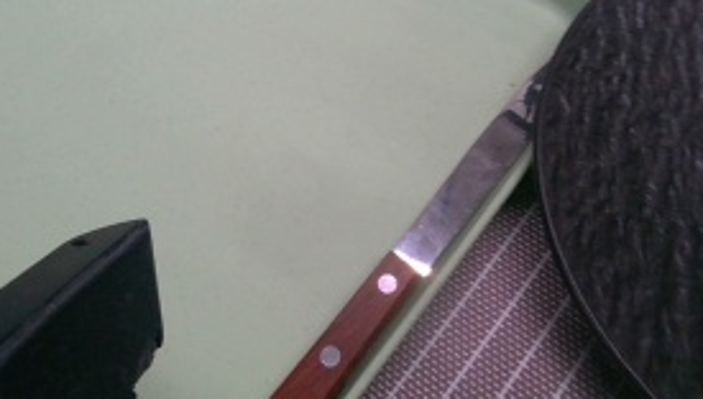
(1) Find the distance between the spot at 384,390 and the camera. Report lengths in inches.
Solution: 6.4 inches or so.
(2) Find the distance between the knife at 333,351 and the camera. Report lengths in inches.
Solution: 6.3 inches or so.
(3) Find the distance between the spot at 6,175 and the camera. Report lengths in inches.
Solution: 8.4 inches or so.
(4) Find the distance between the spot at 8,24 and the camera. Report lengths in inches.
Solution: 9.9 inches or so.
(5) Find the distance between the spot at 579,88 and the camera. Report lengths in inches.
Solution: 6.9 inches or so.
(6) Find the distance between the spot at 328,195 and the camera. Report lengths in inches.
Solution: 7.6 inches or so.
